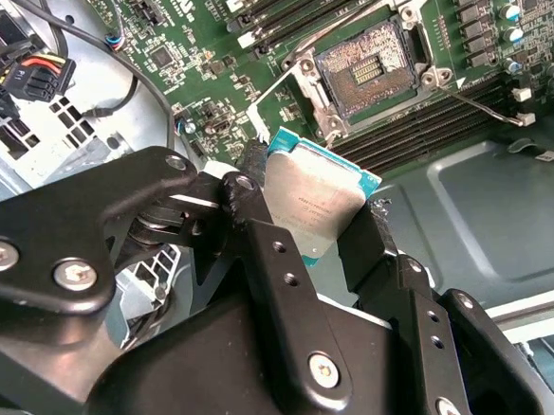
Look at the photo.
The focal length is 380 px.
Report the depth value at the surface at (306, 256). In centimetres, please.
15.9 centimetres
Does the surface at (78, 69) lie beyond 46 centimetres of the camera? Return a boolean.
false
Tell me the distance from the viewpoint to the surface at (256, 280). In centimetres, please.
7.9 centimetres
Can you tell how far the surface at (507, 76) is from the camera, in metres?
0.251 metres
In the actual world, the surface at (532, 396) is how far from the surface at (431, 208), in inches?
7.6 inches
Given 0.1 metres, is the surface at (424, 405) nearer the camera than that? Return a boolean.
true
